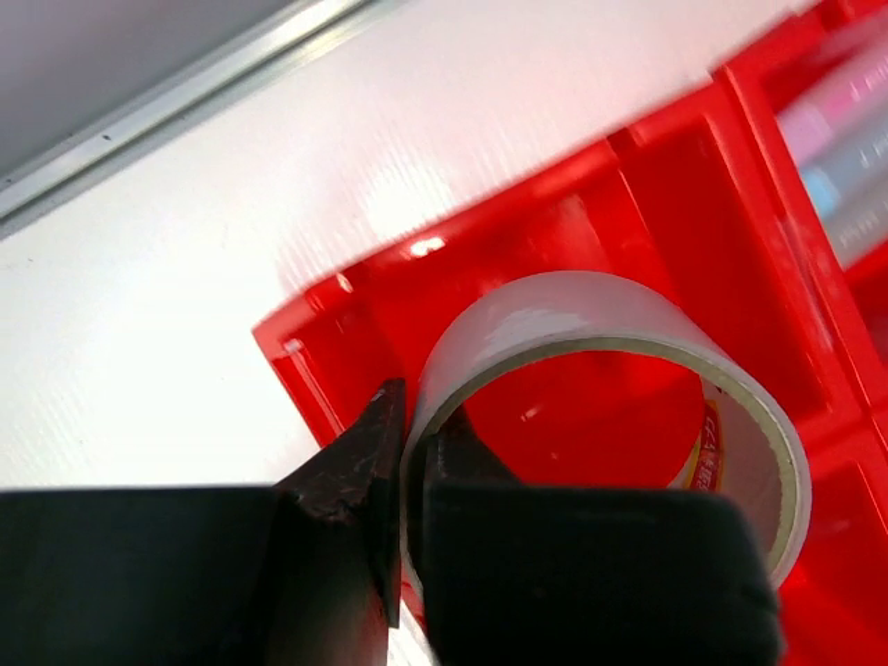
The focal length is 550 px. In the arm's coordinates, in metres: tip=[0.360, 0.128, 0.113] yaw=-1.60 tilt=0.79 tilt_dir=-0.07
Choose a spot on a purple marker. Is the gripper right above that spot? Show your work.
Purple marker: at (852, 90)
Where the gripper would land: (421, 356)
Gap right in the picture ≈ 0.174 m
Gap up in the picture ≈ 0.112 m
Picture right, in the arm's axes = (cos(yaw), sin(yaw)) = (cos(-1.60), sin(-1.60)) = (-0.029, -1.000)
Picture up, in the arm's axes = (-sin(yaw), cos(yaw)) = (1.000, -0.029)
Move = gap right · picture right + gap up · picture up = 0.174 · (-0.029, -1.000) + 0.112 · (1.000, -0.029) = (0.107, -0.177) m
Target = tip + move = (0.360, 0.128) + (0.107, -0.177) = (0.467, -0.049) m
Length of the move = √(0.107² + (-0.177)²) = 0.207 m
Lined up (within 0.02 m)? 0.207 ≥ 0.02, so no
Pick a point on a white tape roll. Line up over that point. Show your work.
White tape roll: at (544, 315)
Where the gripper would land: (421, 356)
Gap right in the picture ≈ 0.024 m
Gap up in the picture ≈ 0.025 m
Picture right, in the arm's axes = (cos(yaw), sin(yaw)) = (cos(-1.60), sin(-1.60)) = (-0.029, -1.000)
Picture up, in the arm's axes = (-sin(yaw), cos(yaw)) = (1.000, -0.029)
Move = gap right · picture right + gap up · picture up = 0.024 · (-0.029, -1.000) + 0.025 · (1.000, -0.029) = (0.024, -0.025) m
Target = tip + move = (0.360, 0.128) + (0.024, -0.025) = (0.384, 0.103) m
Length of the move = √(0.024² + (-0.025)²) = 0.035 m
Lined up before the move (within 0.02 m)? 0.035 ≥ 0.02, so no
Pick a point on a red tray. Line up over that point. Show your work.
Red tray: at (686, 204)
Where the gripper would land: (421, 356)
Gap right in the picture ≈ 0.095 m
Gap up in the picture ≈ 0.062 m
Picture right, in the arm's axes = (cos(yaw), sin(yaw)) = (cos(-1.60), sin(-1.60)) = (-0.029, -1.000)
Picture up, in the arm's axes = (-sin(yaw), cos(yaw)) = (1.000, -0.029)
Move = gap right · picture right + gap up · picture up = 0.095 · (-0.029, -1.000) + 0.062 · (1.000, -0.029) = (0.059, -0.097) m
Target = tip + move = (0.360, 0.128) + (0.059, -0.097) = (0.419, 0.031) m
Length of the move = √(0.059² + (-0.097)²) = 0.114 m
Lined up before the move (within 0.02 m)? 0.114 ≥ 0.02, so no
